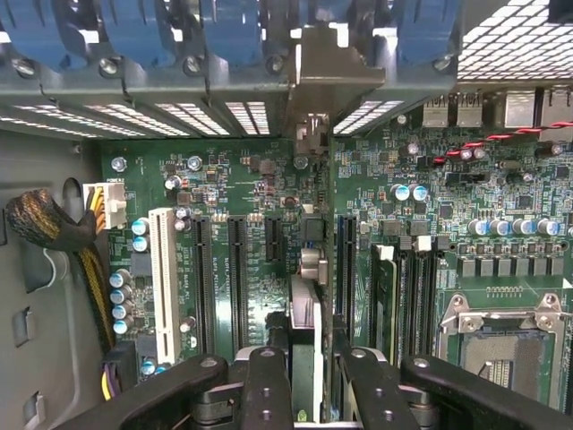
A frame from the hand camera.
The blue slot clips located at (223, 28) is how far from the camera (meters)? I'd estimate 0.071m.
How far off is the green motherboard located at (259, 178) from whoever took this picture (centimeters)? 19.7cm.
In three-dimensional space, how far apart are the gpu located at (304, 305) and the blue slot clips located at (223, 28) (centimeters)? Best guess: 9.8cm.
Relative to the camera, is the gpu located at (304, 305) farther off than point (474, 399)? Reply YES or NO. YES
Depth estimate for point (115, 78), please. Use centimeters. Point (115, 78) sits about 8.6cm away.
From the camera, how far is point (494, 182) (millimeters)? Its depth is about 200mm.
